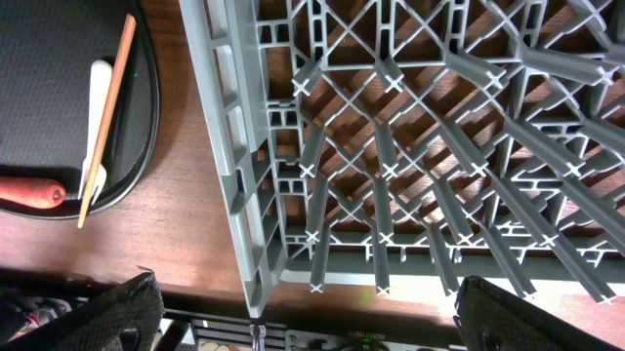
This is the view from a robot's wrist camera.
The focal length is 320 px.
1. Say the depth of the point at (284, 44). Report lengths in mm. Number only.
245
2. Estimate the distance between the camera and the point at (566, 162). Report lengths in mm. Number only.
185
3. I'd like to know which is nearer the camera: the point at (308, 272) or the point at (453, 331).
point at (308, 272)
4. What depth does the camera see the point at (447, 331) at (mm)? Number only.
399
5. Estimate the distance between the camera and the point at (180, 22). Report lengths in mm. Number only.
264
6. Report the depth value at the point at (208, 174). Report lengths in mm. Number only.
332
